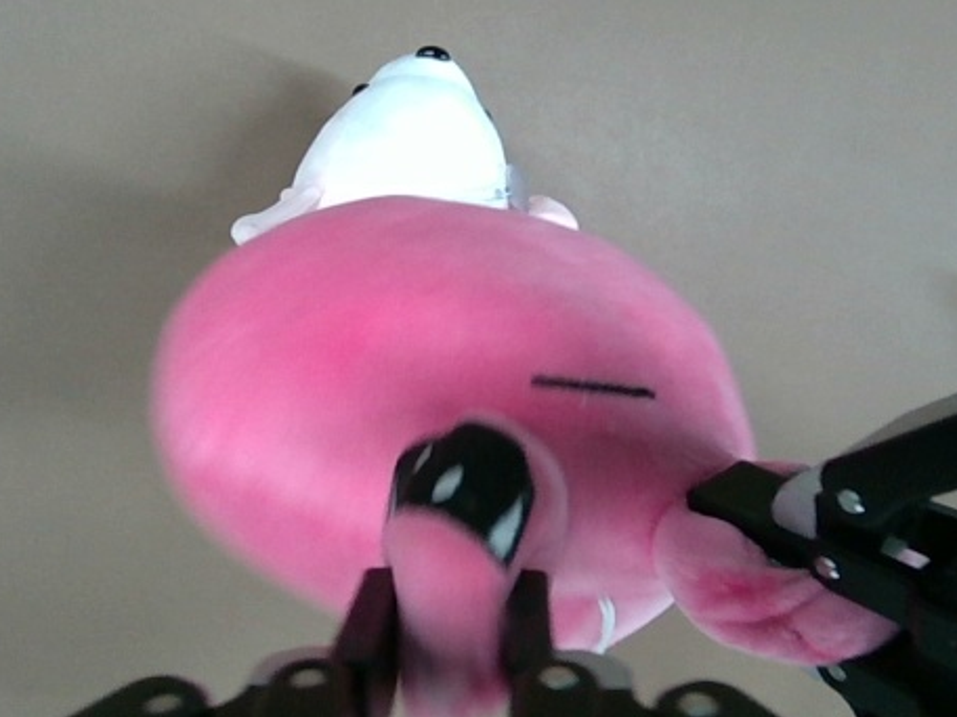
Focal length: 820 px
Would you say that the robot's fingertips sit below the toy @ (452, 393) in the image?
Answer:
Yes.
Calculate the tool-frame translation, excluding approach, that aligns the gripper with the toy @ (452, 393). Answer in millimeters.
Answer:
Move 2 mm left and 46 mm up.
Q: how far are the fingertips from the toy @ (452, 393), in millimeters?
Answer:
Estimated at 60 mm.
